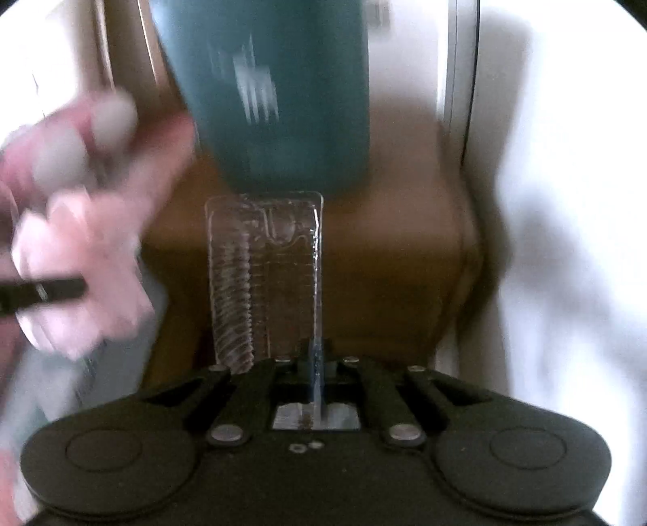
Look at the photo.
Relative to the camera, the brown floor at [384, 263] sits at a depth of 38 centimetres.
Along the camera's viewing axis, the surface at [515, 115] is 30 centimetres out.
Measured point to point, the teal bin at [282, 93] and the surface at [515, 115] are 31 centimetres apart.
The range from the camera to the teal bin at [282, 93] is 25 centimetres.
